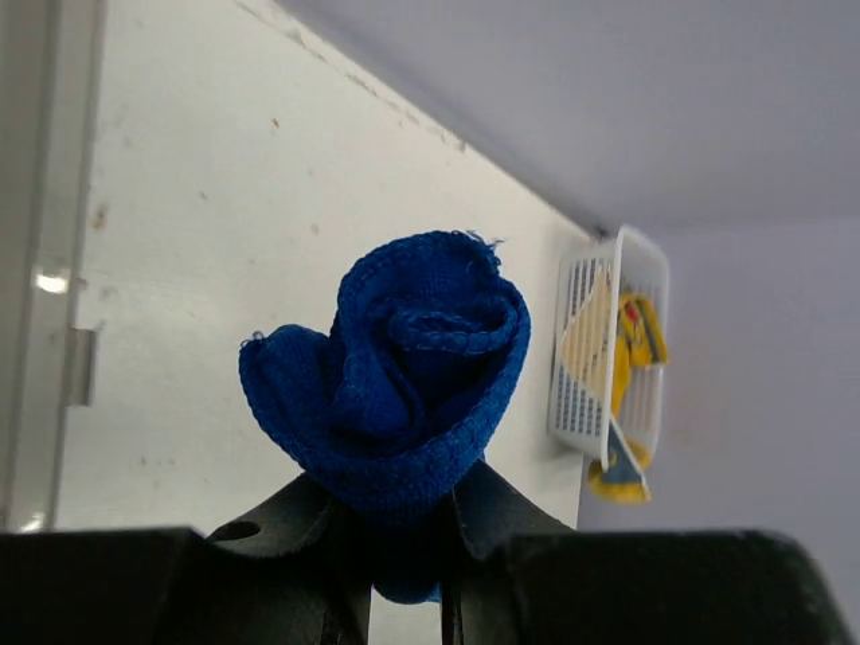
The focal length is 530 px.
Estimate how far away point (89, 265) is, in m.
0.31
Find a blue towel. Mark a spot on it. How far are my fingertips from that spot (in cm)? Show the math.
Where the fingertips would meet: at (409, 413), depth: about 14.8 cm
Blue towel: at (386, 406), depth: about 8.9 cm
Forward = object depth - fingertip depth = 8.9 - 14.8 = -5.9 cm
Right of the fingertips: about -0.1 cm
Down from the fingertips: about -1.1 cm
Straight-line distance = sqrt(forward^2 + right^2 + down^2) = sqrt((-5.9)^2 + (-0.1)^2 + (-1.1)^2) = 6.0 cm
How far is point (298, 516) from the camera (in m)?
0.08
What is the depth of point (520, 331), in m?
0.10
